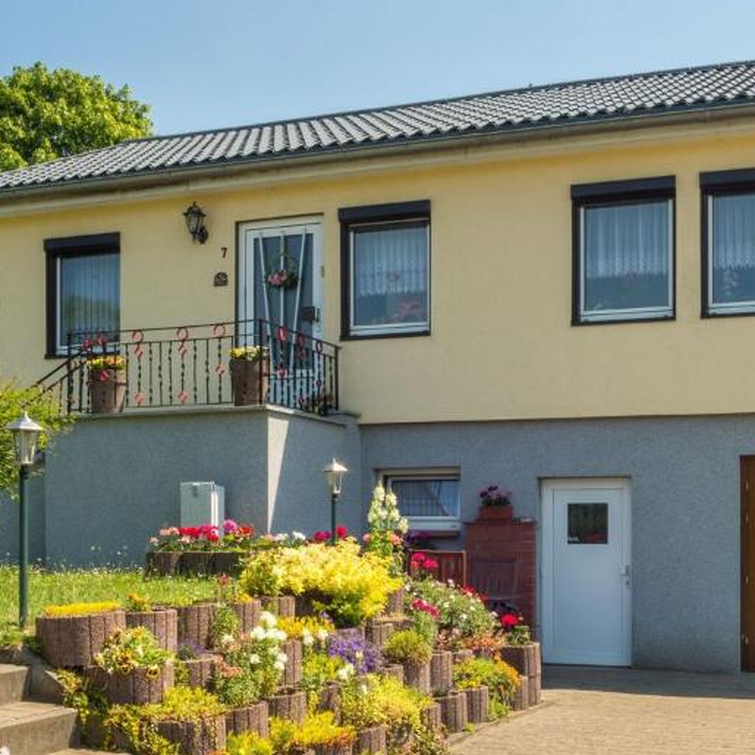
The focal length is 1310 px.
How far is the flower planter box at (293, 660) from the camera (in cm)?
798.0
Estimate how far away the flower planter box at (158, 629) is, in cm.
727.0
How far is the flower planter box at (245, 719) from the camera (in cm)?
714.1
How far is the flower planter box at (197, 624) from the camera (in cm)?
763.3
